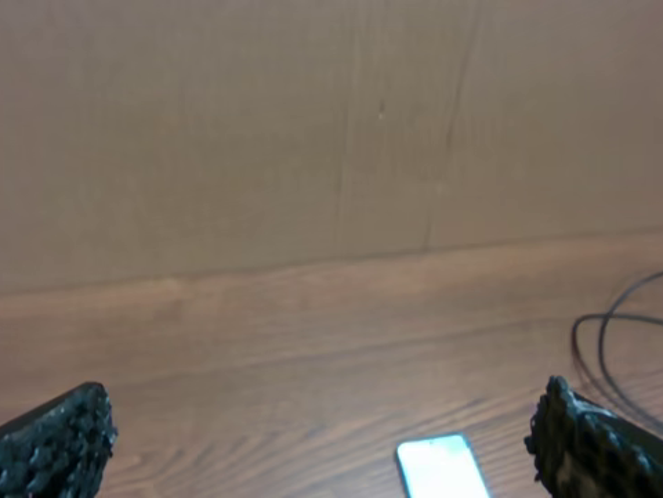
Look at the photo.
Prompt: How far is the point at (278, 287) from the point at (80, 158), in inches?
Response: 11.4

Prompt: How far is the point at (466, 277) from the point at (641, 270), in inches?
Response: 11.4

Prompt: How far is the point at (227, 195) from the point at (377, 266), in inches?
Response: 9.6

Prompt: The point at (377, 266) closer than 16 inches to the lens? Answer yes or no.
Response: no

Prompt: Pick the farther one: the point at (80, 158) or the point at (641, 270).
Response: point at (641, 270)

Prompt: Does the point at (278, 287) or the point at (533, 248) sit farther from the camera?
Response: point at (533, 248)

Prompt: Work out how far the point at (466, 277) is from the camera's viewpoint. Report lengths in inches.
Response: 26.1

